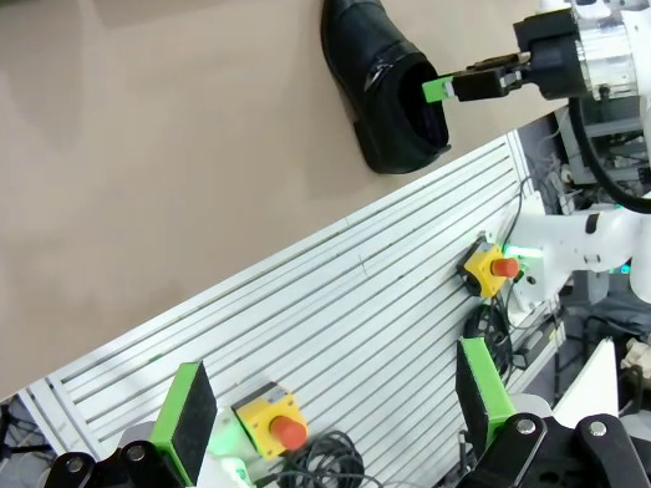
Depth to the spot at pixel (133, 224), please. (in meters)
Roughly 0.397 meters.
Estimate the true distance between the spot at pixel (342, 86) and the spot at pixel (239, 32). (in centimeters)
Roughly 14.0 centimeters.
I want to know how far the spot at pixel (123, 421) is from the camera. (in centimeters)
Roughly 51.3 centimeters.
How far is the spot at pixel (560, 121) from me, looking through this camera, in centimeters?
Roughly 235.9 centimeters.
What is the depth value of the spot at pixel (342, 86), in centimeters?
Roughly 51.9 centimeters.
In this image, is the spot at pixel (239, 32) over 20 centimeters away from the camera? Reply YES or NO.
YES.
